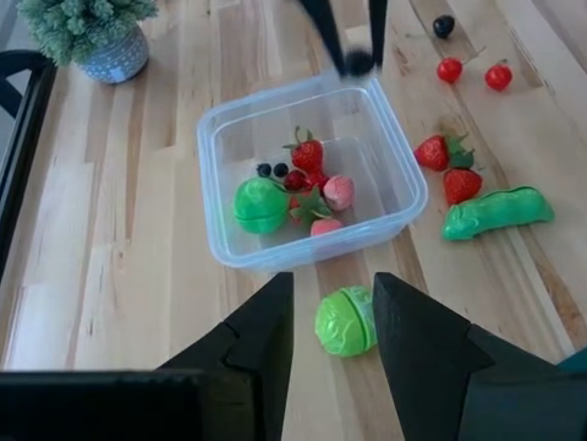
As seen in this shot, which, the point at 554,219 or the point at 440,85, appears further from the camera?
the point at 440,85

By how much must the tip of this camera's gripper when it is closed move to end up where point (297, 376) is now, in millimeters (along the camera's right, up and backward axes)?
(-10, -104, -204)

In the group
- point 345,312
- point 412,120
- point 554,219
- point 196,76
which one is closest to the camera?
point 345,312

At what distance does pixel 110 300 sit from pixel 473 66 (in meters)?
0.463

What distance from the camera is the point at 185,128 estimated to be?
18.94 inches

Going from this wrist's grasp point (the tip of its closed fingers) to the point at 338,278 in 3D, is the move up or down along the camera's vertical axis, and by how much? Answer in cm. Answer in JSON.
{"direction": "down", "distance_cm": 3.0}

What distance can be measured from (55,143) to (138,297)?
26.0 cm

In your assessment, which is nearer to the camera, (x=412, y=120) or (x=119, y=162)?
(x=412, y=120)

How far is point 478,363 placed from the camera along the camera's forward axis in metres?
0.059

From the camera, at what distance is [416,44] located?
477mm

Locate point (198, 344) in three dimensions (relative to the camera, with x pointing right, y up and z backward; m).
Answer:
(-0.016, -0.021, -0.066)

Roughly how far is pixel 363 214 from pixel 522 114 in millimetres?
206

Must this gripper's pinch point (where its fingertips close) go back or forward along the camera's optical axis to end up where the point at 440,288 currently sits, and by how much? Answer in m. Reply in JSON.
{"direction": "forward", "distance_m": 0.211}

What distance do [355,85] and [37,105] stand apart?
42.7 centimetres

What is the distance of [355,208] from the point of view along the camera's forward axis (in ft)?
1.216

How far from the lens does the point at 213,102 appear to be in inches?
19.41

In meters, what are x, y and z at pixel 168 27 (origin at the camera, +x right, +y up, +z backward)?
(-0.186, 0.287, -0.594)

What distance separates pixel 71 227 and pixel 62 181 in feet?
0.230

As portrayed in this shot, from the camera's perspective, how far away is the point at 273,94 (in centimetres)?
37.6

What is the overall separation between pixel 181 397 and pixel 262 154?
411 millimetres

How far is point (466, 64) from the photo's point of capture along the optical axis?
0.448 m

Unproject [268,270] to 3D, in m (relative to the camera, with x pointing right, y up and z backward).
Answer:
(-0.021, -0.043, -0.344)

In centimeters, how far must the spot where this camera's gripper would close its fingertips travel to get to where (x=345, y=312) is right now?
18.9

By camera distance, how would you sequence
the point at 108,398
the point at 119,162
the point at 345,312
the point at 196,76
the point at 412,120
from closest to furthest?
the point at 108,398, the point at 345,312, the point at 412,120, the point at 119,162, the point at 196,76

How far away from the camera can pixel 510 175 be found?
1.195ft

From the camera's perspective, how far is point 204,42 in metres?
0.557

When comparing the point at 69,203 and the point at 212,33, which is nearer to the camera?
the point at 69,203
